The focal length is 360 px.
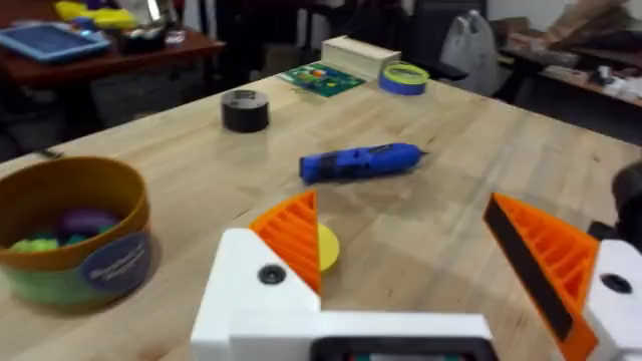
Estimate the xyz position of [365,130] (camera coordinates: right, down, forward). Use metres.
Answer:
(0.093, -0.105, 0.719)

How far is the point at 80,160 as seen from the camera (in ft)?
1.260

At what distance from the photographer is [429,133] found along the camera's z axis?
73.5 centimetres

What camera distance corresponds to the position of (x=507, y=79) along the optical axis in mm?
1783

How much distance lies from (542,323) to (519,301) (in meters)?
0.030

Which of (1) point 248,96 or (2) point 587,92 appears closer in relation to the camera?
(1) point 248,96

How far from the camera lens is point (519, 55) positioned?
1.715 metres

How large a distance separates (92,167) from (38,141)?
1.992m

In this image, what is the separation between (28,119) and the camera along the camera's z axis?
2.103 meters

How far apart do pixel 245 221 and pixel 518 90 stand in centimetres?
173.2

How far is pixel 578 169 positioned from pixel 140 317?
74.5 centimetres

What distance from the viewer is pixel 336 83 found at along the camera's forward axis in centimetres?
90.6

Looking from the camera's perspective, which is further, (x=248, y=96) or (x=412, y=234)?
(x=248, y=96)

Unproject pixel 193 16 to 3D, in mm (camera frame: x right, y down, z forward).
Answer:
(-1020, -1367, 2978)

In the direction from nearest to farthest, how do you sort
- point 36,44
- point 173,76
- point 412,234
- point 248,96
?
point 412,234 → point 248,96 → point 36,44 → point 173,76

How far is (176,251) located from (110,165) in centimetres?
11.8

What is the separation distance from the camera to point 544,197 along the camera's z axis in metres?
0.591

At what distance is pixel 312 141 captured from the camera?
66.1 centimetres

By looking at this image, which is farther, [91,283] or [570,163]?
[570,163]

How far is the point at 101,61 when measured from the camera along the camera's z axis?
3.983 feet

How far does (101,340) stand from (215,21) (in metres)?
2.111

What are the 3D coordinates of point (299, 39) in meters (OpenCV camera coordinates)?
(-0.128, -0.981, 2.476)

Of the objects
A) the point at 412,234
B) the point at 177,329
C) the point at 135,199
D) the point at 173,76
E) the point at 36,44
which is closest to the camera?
the point at 177,329
